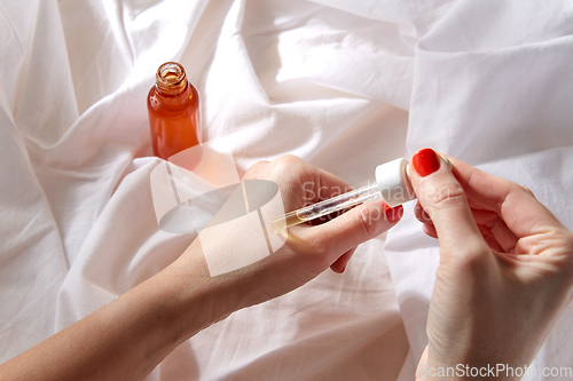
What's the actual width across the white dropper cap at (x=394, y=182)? About 2.3 centimetres.
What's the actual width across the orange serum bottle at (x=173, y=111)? About 3.3 centimetres.
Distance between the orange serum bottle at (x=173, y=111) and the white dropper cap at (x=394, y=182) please About 17.0 centimetres.
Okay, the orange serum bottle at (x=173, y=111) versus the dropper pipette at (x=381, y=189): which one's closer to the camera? The dropper pipette.
